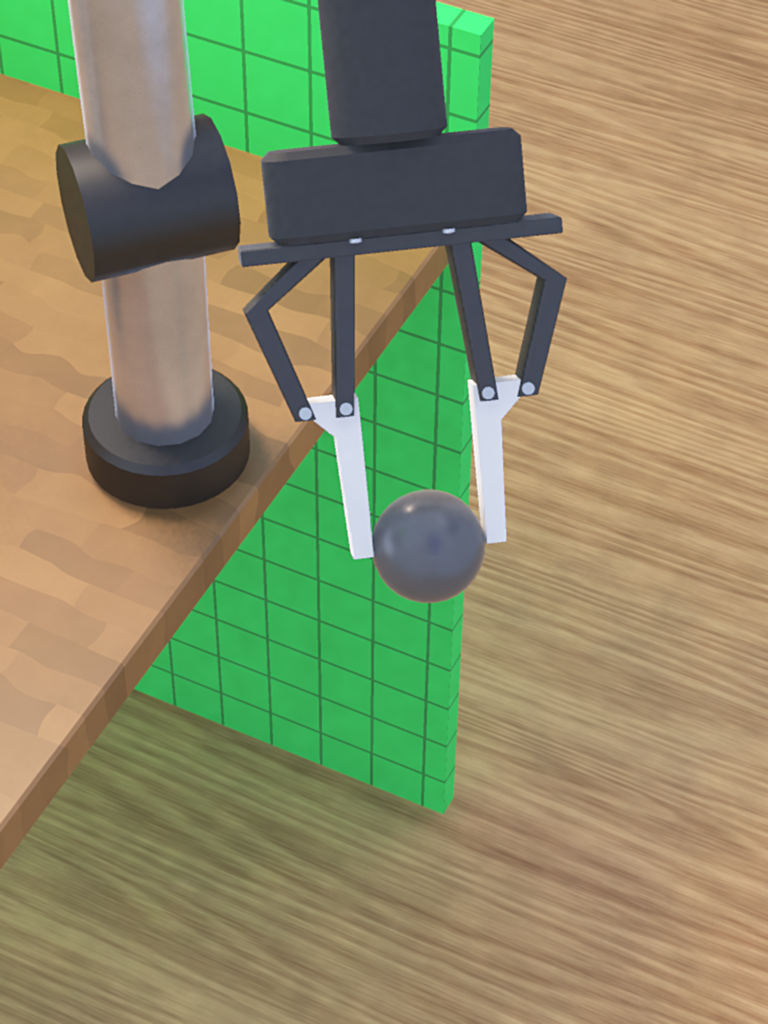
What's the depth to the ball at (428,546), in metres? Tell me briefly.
Roughly 0.85 m from the viewpoint.
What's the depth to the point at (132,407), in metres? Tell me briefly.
Roughly 1.29 m from the viewpoint.
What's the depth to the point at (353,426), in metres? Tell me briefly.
Roughly 0.85 m from the viewpoint.
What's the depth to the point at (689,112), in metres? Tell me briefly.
Roughly 2.66 m from the viewpoint.
